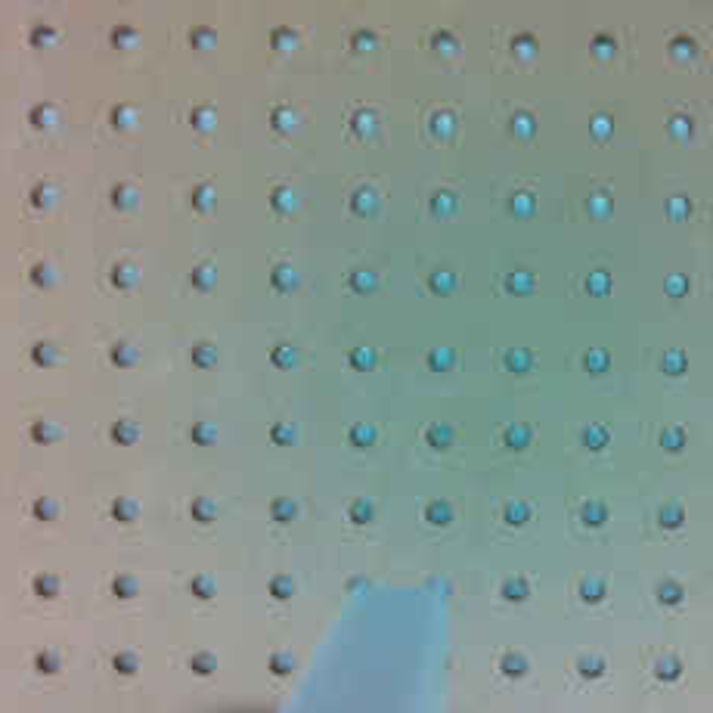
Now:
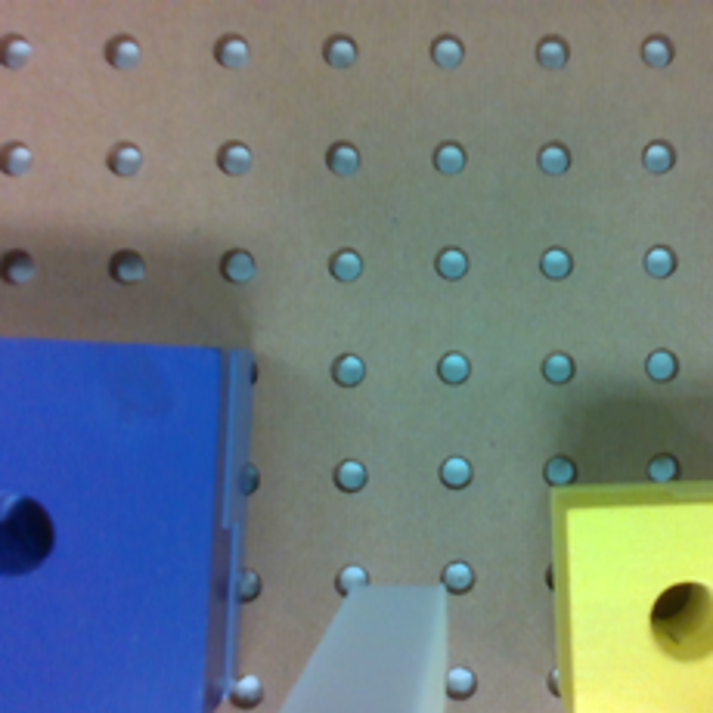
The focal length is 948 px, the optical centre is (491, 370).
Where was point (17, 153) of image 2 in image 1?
[285, 657]
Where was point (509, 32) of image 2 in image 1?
[638, 578]
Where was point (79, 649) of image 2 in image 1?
out of view
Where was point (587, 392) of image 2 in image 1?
out of view
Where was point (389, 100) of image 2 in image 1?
[549, 626]
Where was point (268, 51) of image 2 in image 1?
[464, 590]
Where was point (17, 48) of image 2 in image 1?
[287, 584]
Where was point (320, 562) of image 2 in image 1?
out of view
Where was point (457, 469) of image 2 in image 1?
out of view
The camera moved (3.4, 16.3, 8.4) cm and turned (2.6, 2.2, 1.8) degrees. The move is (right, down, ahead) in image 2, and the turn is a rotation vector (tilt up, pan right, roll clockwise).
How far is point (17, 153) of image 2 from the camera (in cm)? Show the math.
Same point in image 1: (285, 657)
Lens distortion: small
With the camera's turn undone = (285, 657) rotated by (-2.6, -2.2, -1.8) degrees = (253, 715)
Parallax in y = 715 − 153 = 562 px
Pixels from centre = 715 − 370 = 345 px
Depth = (focal length × move down − pixels from centre × move ahead) ÷ parallax = (948 × 16.3 − 345 × 8.4) ÷ 562 = (15452.4 − 2898) ÷ 562 = 12554.4 ÷ 562 = 22.3 cm
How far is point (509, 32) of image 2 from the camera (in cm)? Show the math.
Same point in image 1: (638, 578)
Lens distortion: small
With the camera's turn undone = (638, 578) rotated by (-2.6, -2.2, -1.8) degrees = (609, 618)
Parallax in y = 618 − 32 = 586 px
Pixels from centre = 618 − 370 = 248 px
Depth = (focal length × move down − pixels from centre × move ahead) ÷ parallax = (948 × 16.3 − 248 × 8.4) ÷ 586 = (15452.4 − 2083.2) ÷ 586 = 13369.2 ÷ 586 = 22.8 cm
